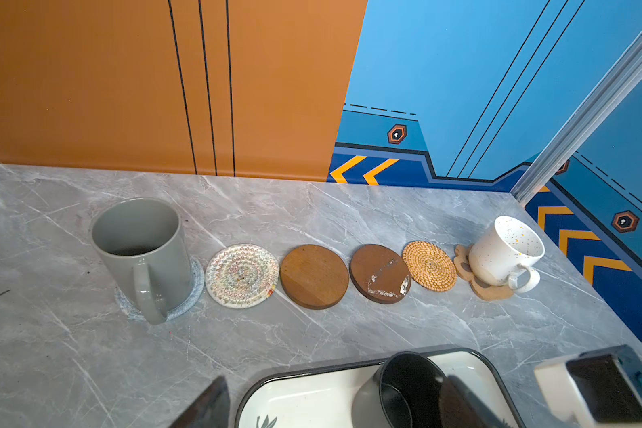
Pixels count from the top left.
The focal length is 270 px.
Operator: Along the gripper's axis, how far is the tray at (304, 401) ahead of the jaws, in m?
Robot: 0.15 metres.
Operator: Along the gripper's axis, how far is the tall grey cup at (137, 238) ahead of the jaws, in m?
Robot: 0.23 metres.
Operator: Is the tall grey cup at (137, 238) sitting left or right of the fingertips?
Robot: Left.
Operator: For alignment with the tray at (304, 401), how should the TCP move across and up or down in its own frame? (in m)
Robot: Left by 0.04 metres, then down by 0.22 metres.
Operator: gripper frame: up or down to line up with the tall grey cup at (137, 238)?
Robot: Down.
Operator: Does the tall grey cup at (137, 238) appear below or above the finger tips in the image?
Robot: Above.
